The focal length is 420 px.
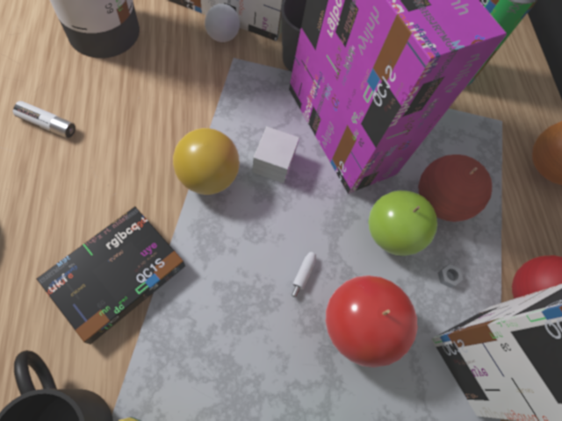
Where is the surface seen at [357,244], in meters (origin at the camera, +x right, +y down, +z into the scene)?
(0.079, 0.035, 0.445)

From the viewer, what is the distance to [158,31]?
52.9 centimetres

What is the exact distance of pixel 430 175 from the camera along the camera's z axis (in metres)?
0.432

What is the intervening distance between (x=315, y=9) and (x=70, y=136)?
289mm

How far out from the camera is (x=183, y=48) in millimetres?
522

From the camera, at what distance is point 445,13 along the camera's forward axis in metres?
0.296

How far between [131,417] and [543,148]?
0.492 m

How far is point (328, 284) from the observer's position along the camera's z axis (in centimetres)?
42.5

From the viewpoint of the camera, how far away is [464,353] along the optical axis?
37.0cm

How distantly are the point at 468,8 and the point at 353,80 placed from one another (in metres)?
0.101

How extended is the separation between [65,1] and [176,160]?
0.210 m

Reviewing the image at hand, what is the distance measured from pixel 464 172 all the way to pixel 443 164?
0.021 meters

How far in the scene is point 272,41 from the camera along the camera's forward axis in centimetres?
54.2

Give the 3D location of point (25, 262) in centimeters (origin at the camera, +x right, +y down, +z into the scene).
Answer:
(-24.8, 5.1, 39.9)

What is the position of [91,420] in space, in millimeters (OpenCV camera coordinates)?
(-138, 153, 303)

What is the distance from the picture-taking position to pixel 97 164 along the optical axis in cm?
44.8

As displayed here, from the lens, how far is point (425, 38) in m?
0.285
